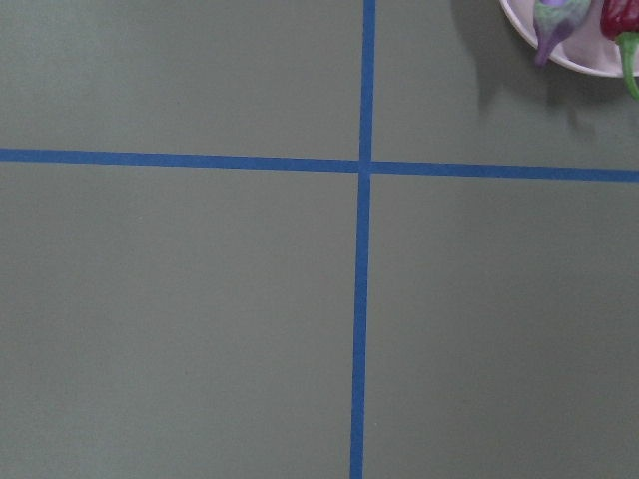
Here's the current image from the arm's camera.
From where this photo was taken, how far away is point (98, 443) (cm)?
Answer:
36.3 cm from the camera.
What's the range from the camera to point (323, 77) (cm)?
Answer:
The camera is 37.9 cm from point (323, 77).
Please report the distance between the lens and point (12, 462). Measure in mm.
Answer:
361 mm.
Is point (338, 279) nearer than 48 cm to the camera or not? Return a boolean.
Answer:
true
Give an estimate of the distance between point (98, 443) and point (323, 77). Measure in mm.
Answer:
It's about 343 mm.
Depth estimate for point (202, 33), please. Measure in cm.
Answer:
It's 37.8 cm away.
